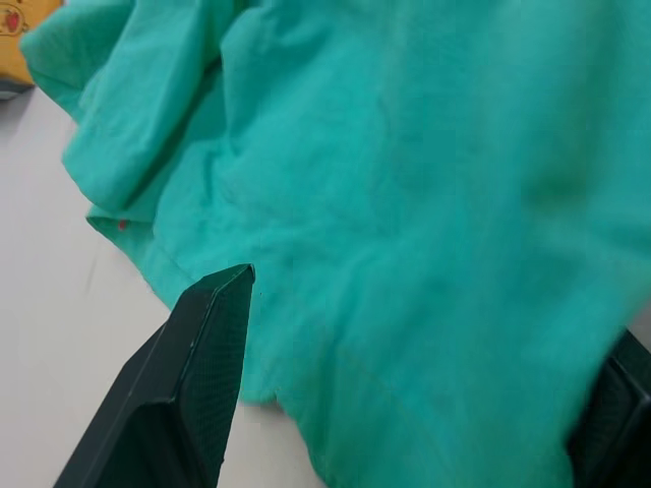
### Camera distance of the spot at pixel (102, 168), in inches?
7

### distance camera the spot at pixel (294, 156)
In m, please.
0.13

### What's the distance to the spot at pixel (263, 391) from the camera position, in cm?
12

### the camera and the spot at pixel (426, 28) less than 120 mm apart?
yes

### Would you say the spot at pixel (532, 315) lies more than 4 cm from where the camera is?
yes

